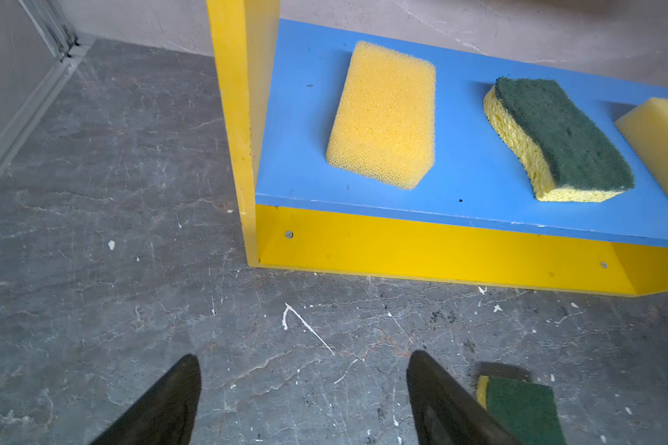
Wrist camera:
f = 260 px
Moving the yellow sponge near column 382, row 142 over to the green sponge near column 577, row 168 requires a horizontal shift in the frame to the right.
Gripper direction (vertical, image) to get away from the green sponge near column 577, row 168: down.
